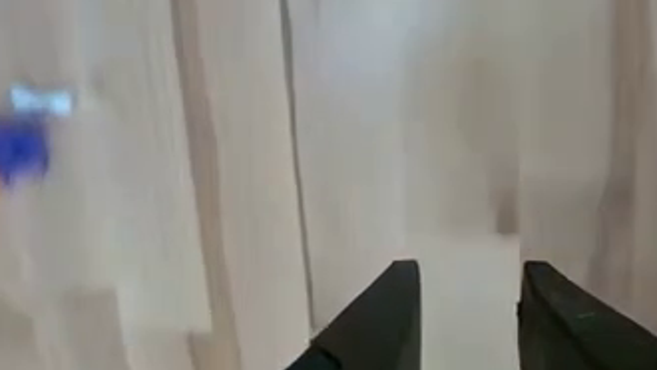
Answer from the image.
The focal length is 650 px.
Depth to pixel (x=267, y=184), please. 0.265 m
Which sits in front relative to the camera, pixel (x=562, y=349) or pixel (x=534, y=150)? pixel (x=562, y=349)
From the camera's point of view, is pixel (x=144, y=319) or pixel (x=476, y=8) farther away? pixel (x=144, y=319)
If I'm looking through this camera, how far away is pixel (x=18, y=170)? 0.288 m
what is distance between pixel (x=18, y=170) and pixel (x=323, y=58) 0.139 m
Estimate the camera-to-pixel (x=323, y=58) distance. 0.245 m
